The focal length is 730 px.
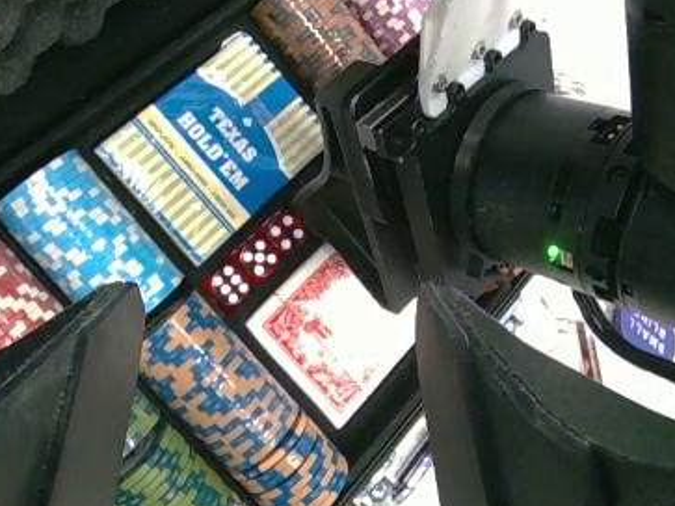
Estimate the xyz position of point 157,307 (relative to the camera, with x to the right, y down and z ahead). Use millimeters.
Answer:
(-71, 21, 286)

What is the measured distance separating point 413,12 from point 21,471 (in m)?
0.306

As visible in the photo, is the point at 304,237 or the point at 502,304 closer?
the point at 304,237

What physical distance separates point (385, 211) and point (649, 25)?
0.113 m

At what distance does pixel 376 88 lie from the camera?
0.217m

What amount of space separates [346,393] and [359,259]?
0.232ft

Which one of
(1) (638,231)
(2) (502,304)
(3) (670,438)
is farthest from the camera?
(2) (502,304)

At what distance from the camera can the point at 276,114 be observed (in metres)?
0.330

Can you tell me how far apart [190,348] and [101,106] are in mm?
102

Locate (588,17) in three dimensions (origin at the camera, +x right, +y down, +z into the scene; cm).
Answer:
(16.2, -15.2, 46.7)

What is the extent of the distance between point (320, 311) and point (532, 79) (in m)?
0.143

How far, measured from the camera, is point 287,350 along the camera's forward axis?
324mm

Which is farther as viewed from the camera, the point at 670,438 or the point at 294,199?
the point at 294,199

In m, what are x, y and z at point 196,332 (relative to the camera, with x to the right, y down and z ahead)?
(-0.055, 0.031, 0.285)

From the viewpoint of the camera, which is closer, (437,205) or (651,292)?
(651,292)

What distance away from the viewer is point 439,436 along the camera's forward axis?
0.129 meters

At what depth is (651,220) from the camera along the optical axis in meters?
0.190

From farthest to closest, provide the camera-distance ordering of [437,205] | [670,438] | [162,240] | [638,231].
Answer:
[162,240], [437,205], [638,231], [670,438]

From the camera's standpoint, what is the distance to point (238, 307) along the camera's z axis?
1.035 feet

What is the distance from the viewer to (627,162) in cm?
19.6

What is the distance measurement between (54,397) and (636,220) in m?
0.152

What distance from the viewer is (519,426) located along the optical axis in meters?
0.082

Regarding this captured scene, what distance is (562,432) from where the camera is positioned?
0.076 metres
